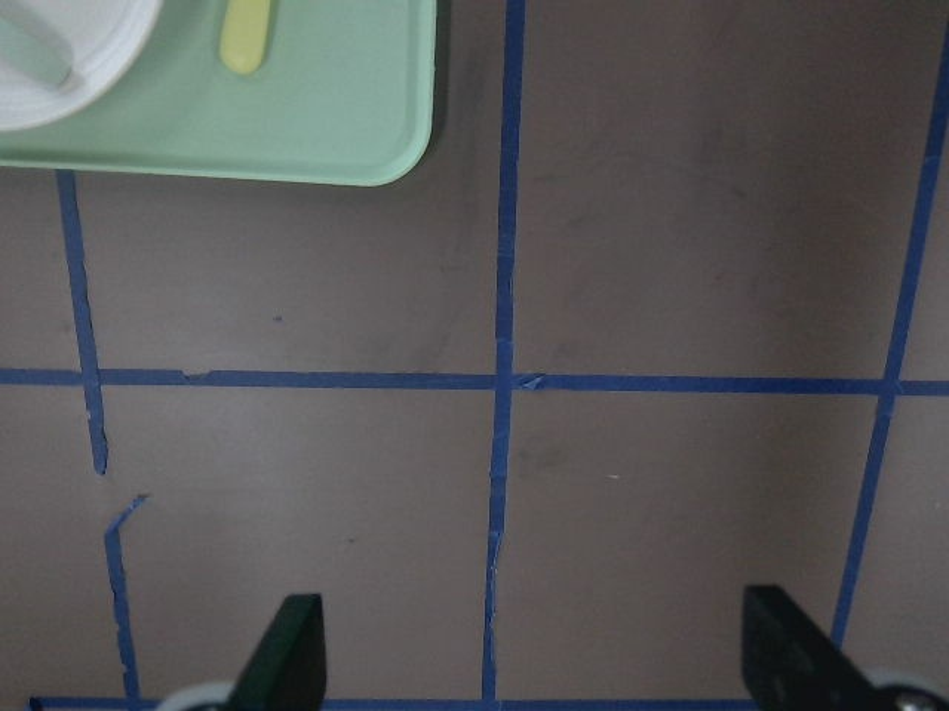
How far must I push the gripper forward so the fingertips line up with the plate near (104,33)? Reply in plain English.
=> The axial distance from the jaws to the plate near (104,33) is 206 mm.
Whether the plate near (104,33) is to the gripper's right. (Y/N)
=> N
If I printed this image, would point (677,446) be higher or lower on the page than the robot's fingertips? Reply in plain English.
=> In the image, point (677,446) appears higher than the robot's fingertips.
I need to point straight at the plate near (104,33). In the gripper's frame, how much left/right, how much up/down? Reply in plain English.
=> To center the plate near (104,33) on the tool axis, the gripper moves 203 mm left and 202 mm up.
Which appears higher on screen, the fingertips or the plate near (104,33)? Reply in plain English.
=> The plate near (104,33) is higher in the shot.
